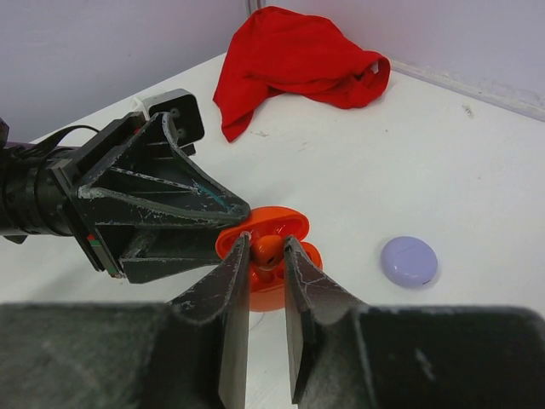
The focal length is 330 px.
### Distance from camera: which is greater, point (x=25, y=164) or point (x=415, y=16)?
point (x=415, y=16)

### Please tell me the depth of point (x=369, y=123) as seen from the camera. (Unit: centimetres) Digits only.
46.7

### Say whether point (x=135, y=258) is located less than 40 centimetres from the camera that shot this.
yes

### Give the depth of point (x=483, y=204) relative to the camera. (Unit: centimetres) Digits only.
35.3

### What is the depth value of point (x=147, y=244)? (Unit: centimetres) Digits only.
18.5

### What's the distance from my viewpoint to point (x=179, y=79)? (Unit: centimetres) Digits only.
60.6

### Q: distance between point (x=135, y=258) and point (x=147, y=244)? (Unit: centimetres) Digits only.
1.0

